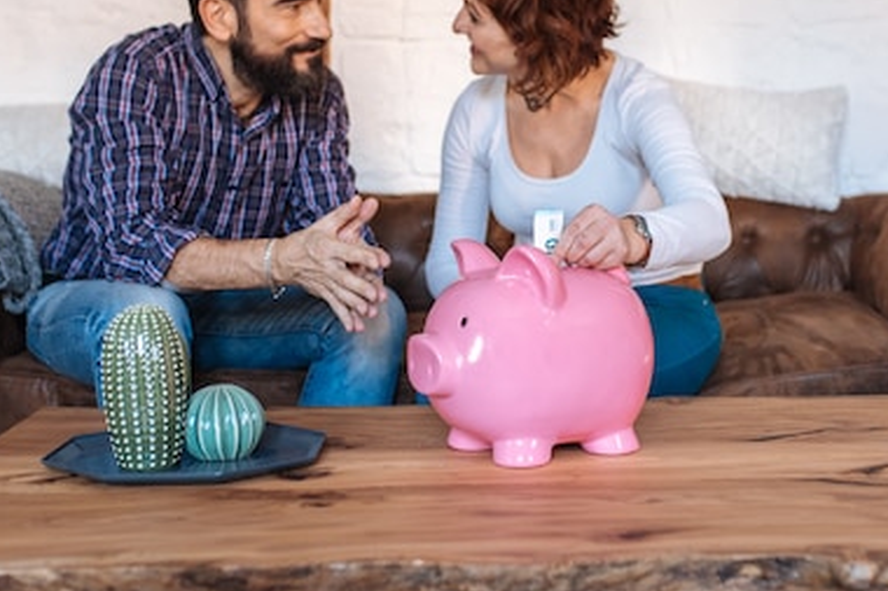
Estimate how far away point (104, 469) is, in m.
1.279
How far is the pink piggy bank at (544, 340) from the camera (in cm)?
129.2
